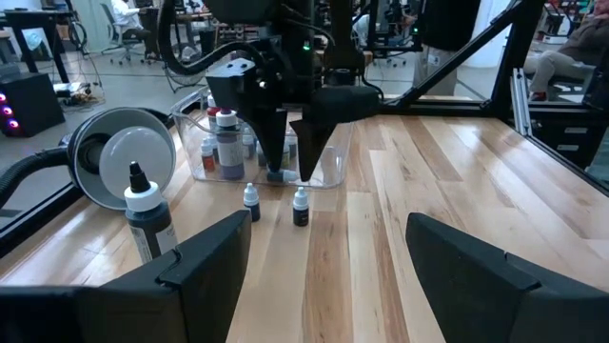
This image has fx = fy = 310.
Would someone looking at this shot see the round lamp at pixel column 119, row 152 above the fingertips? yes
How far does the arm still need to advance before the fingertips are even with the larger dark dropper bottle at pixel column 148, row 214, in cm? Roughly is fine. 13
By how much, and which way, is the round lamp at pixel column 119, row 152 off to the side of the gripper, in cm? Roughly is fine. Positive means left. +23
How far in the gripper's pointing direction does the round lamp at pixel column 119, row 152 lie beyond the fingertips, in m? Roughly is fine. 0.25
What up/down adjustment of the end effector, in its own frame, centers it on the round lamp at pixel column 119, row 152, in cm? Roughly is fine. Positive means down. +4
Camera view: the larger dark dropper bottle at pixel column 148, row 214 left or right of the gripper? left
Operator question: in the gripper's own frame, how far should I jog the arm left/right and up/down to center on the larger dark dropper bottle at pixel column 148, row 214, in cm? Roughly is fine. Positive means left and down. [+14, +6]
